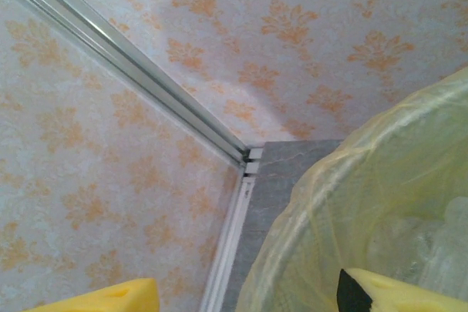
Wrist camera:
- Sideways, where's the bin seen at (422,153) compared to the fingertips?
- 8.1 cm right
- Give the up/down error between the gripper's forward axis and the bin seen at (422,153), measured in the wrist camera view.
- 1.9 cm up
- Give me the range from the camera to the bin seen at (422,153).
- 13.9 cm
